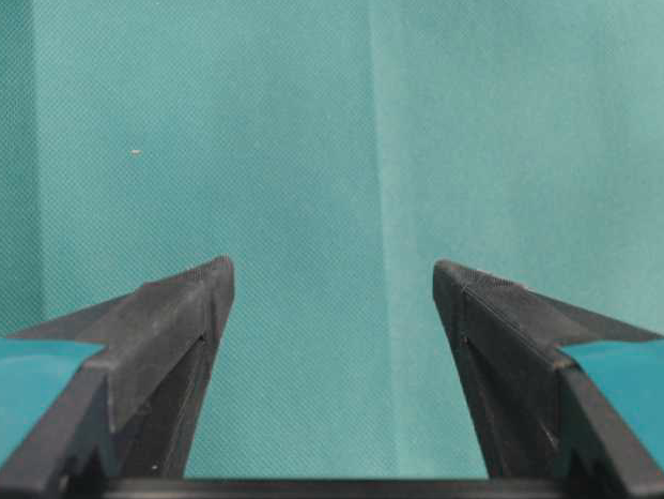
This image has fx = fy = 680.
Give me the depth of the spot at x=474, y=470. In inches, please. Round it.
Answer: It's 9 in away.
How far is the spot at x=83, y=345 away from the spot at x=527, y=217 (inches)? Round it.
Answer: That's roughly 7 in.
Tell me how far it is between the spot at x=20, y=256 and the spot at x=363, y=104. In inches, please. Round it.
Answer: I'd say 5 in.
